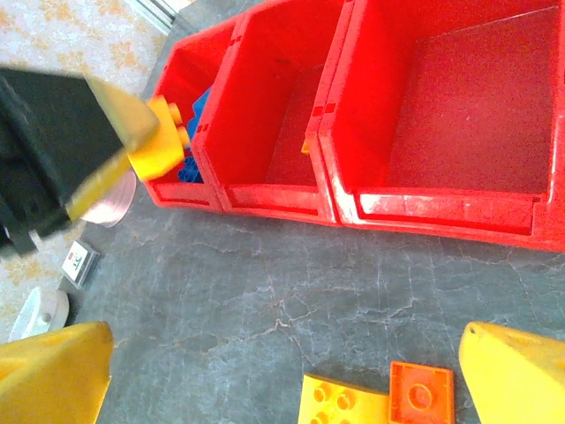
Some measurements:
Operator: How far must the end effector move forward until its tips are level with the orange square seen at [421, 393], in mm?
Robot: 56 millimetres in the pointing direction.
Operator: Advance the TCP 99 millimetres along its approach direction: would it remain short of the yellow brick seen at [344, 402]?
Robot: No
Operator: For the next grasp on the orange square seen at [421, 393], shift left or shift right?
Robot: Right, judging by the image.
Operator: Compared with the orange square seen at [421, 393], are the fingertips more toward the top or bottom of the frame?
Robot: The fingertips are closer to the top edge than the orange square seen at [421, 393].
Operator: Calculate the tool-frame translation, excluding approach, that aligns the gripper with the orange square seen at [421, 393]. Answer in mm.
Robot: The alignment correction needed for the orange square seen at [421, 393] in the gripper's frame is 74 millimetres to the right and 100 millimetres down.
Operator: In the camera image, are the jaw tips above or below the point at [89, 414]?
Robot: In the camera image, the jaw tips are above the point at [89, 414].
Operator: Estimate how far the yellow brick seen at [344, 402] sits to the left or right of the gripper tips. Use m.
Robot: Roughly 0.034 metres to the right for the yellow brick seen at [344, 402].
